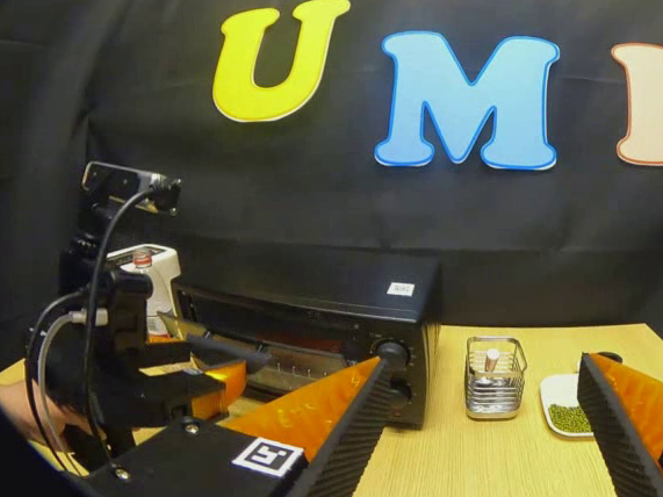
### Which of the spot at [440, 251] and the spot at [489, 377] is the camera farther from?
The spot at [440, 251]

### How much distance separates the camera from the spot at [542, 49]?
53.0 cm

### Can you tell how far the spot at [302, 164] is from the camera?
75.0 cm

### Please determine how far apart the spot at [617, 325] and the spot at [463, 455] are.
49.1 cm

